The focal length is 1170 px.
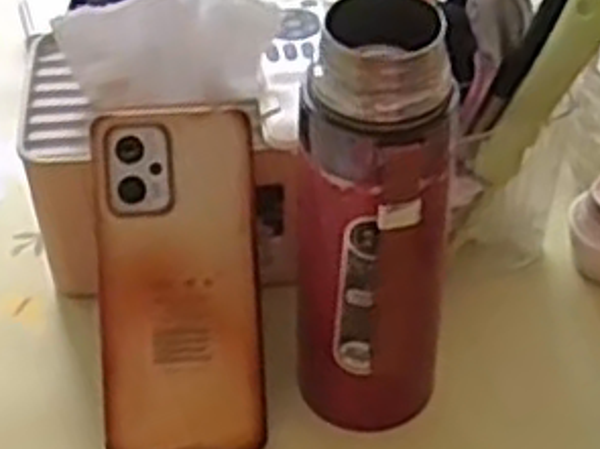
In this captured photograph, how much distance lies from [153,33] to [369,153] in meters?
0.192

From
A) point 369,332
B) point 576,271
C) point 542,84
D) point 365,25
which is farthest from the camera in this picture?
point 576,271

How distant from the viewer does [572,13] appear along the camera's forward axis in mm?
570

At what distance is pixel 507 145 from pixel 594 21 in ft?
0.244

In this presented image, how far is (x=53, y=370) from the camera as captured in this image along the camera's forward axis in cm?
60.7

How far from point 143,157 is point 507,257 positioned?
0.221 metres

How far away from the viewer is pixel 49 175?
0.581 metres

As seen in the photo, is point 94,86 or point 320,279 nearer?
point 320,279

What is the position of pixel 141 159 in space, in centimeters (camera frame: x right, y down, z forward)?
(-7.5, -3.1, 55.0)

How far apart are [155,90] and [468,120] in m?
0.164

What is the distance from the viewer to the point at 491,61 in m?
0.603

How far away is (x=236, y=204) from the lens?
0.552 m

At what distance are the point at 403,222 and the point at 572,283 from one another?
21.2 centimetres

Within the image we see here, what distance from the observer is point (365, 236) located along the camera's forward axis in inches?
18.68

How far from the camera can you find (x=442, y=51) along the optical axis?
0.447m

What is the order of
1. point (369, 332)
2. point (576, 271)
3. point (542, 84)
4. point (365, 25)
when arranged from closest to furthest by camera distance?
point (365, 25), point (369, 332), point (542, 84), point (576, 271)

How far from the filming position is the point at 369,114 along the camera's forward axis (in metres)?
0.445

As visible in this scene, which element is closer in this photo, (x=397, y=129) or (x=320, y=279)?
(x=397, y=129)

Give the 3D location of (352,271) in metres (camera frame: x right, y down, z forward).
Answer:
(0.022, 0.020, 0.490)

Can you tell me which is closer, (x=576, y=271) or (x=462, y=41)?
(x=462, y=41)

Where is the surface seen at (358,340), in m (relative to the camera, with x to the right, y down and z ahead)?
(0.026, 0.051, 0.517)

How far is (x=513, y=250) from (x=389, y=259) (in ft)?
0.642

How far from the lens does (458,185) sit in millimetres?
598
